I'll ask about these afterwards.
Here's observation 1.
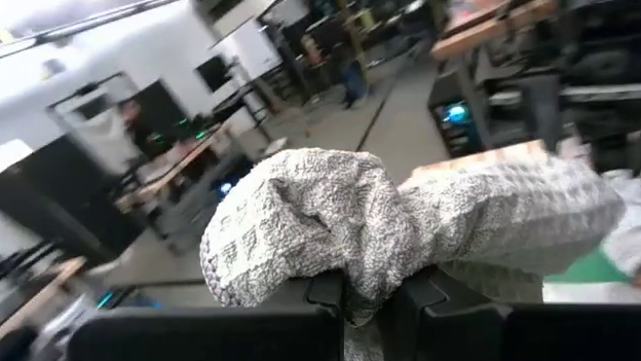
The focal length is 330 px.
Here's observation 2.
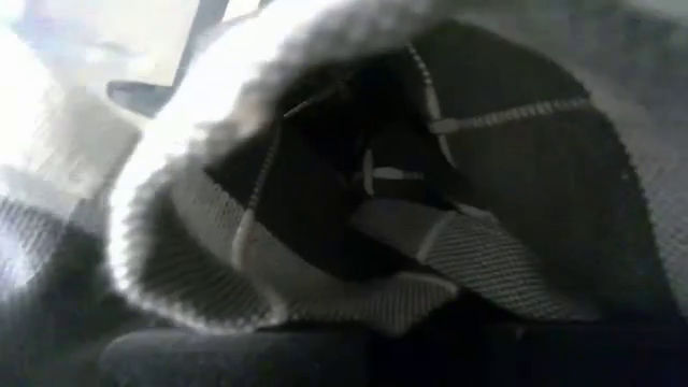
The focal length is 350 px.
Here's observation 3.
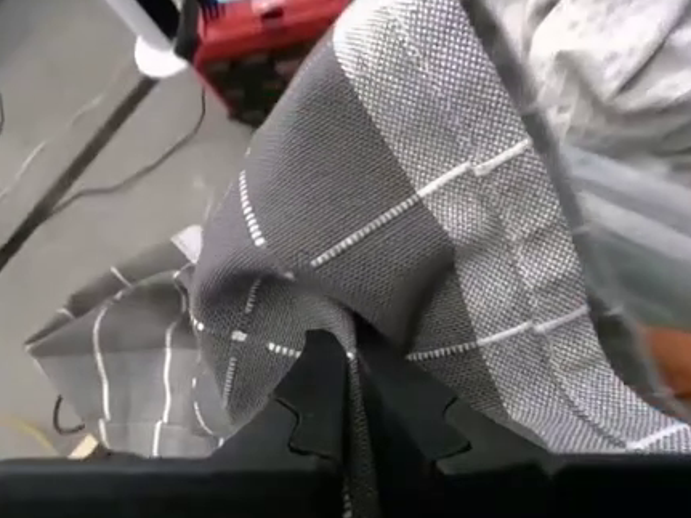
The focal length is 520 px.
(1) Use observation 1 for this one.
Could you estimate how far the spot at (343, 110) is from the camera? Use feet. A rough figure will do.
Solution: It's about 15 ft away.
